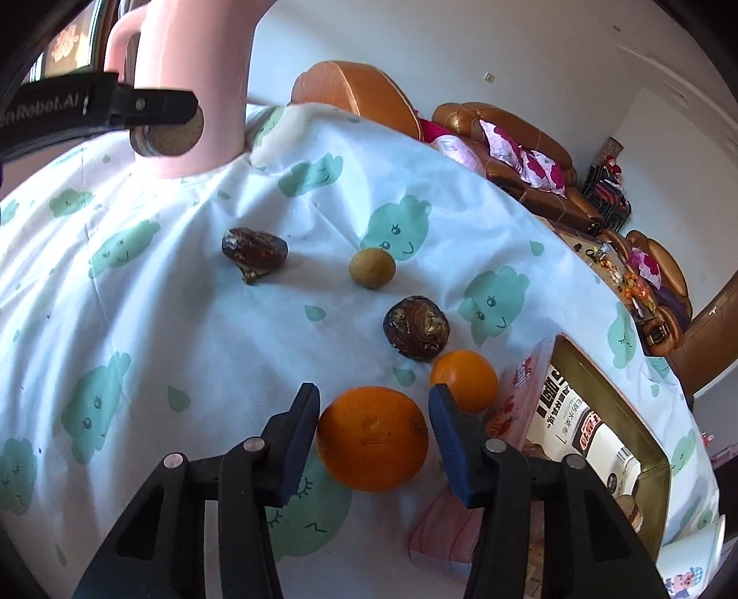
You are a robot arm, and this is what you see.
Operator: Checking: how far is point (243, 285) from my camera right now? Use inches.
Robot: 6.3
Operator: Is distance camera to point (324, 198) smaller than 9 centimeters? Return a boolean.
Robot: False
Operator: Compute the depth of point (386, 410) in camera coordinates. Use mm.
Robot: 108
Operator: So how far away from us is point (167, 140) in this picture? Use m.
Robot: 0.090
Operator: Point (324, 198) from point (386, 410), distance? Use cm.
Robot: 18.0
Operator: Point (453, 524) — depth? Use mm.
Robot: 88
